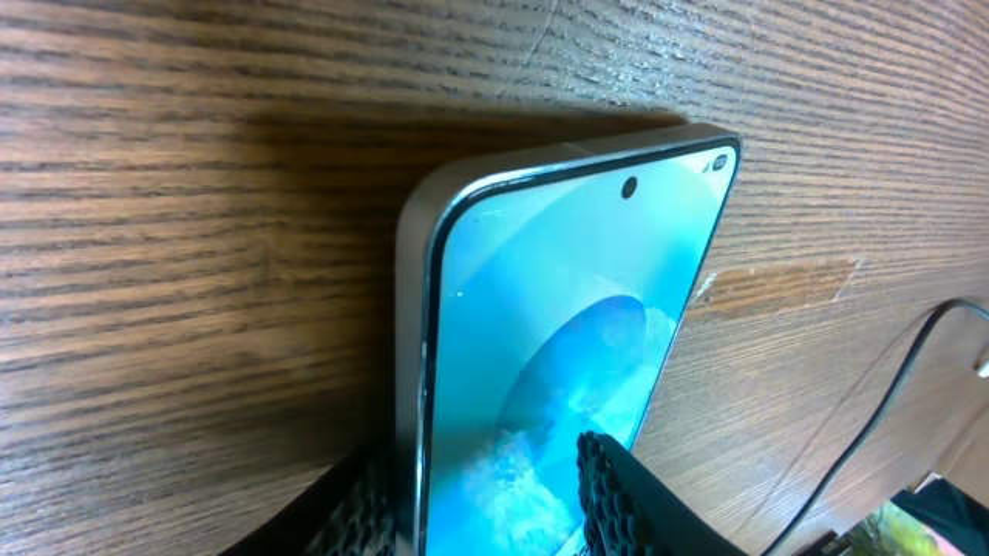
lateral/vertical alignment correction for the teal-screened rectangular phone at pixel <572, 369>
In centimeters, please.
Answer:
1.5 cm right, then 1.7 cm up
